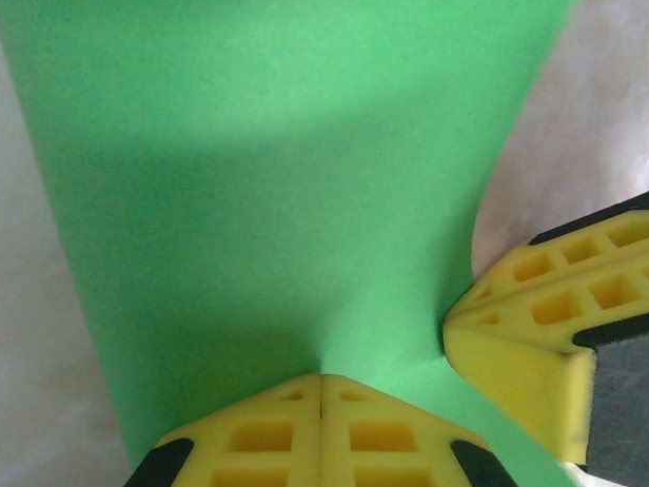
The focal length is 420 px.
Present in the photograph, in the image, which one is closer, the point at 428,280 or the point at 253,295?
the point at 253,295

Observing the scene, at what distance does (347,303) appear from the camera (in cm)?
9.6

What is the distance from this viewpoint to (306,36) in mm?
82

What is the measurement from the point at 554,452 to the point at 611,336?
3.3cm

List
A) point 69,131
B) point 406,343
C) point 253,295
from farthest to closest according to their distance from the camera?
point 406,343
point 253,295
point 69,131

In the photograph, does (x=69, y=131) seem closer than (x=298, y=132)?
Yes

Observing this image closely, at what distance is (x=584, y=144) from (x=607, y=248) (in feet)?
0.21

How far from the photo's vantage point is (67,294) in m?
0.07

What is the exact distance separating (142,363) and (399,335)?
62 mm

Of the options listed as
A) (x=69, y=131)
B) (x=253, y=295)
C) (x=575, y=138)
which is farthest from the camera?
(x=575, y=138)

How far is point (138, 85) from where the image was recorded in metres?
0.07

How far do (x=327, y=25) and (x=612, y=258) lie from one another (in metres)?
0.08

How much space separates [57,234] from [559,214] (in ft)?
0.49

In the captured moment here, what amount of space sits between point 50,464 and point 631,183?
214 mm

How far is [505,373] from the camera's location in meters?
0.10

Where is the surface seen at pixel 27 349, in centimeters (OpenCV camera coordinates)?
(-4.6, 1.7, 6.3)

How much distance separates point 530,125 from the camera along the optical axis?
13.0 centimetres

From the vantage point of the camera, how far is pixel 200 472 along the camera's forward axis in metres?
0.06

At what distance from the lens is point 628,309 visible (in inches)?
3.26

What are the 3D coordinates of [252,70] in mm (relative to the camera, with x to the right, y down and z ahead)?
(-13, -32, 77)

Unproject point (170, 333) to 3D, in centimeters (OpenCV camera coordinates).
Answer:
(-2.8, 1.6, 7.5)

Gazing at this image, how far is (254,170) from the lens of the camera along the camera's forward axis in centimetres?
8.0

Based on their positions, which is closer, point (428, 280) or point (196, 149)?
point (196, 149)
